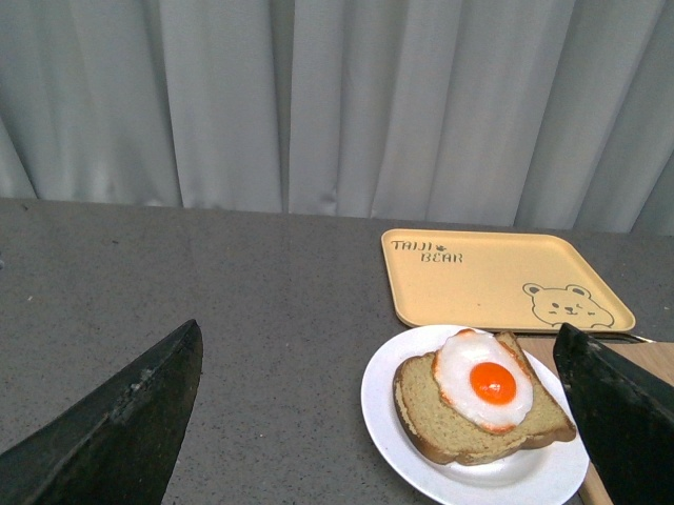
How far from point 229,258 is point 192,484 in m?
0.336

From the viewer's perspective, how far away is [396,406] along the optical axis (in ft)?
1.268

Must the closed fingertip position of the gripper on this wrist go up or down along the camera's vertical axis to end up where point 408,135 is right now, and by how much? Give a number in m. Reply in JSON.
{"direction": "up", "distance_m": 0.208}

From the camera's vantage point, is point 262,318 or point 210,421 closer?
point 210,421

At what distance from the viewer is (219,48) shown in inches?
23.05

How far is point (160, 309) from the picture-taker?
1.690 ft

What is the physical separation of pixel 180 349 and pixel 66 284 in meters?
0.565

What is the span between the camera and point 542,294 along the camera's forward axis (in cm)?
58.4

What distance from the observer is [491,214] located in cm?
73.8

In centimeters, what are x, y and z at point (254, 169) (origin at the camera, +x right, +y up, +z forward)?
(-13.5, 14.7, 69.4)

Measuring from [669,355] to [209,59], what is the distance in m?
0.698

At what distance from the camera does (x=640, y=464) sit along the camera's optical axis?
0.074 meters

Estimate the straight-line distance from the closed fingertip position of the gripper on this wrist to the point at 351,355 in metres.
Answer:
0.377

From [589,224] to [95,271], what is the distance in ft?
2.699

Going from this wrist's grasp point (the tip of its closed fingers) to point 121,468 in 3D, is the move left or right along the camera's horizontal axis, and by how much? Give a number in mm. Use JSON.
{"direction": "left", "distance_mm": 45}

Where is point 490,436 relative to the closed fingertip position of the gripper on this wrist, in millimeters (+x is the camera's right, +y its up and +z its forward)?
(115, -127, 240)

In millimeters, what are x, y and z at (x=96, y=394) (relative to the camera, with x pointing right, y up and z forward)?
(-41, -23, 72)

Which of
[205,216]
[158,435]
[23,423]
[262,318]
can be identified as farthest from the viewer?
[205,216]

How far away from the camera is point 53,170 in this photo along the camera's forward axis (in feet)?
2.351

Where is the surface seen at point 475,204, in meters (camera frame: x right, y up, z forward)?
(0.241, 0.094, 0.727)

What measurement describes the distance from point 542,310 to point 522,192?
26.8 centimetres

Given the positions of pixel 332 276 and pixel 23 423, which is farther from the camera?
pixel 332 276

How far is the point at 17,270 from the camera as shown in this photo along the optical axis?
567 mm

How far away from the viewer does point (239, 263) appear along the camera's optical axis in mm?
606

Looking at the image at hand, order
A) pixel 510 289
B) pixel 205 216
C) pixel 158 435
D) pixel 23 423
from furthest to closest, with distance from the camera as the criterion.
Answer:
pixel 205 216
pixel 510 289
pixel 23 423
pixel 158 435

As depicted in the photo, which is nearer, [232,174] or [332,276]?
[332,276]

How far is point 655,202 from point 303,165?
622 mm
